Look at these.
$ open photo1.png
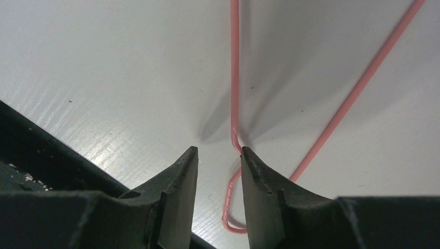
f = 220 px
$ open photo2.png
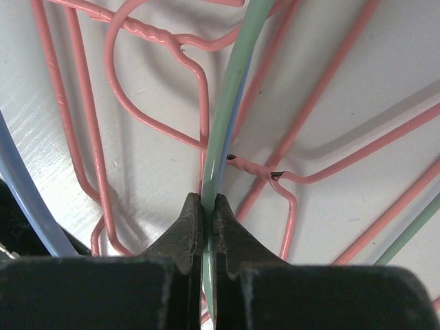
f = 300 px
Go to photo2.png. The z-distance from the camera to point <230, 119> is 11.6 cm.
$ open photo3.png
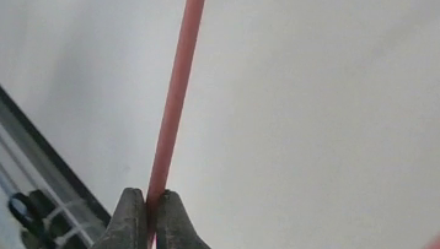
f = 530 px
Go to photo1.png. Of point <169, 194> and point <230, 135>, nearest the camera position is point <169, 194>.
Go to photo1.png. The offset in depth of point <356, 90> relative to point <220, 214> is -4.2 cm.
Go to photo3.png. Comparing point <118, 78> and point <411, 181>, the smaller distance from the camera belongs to point <411, 181>.
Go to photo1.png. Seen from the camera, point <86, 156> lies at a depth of 16.0 cm.
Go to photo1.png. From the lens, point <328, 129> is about 15.4 cm away.
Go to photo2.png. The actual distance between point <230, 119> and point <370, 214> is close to 9.4 cm.
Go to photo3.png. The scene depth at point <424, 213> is 24.7 cm.
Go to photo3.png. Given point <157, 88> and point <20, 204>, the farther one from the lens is point <20, 204>.
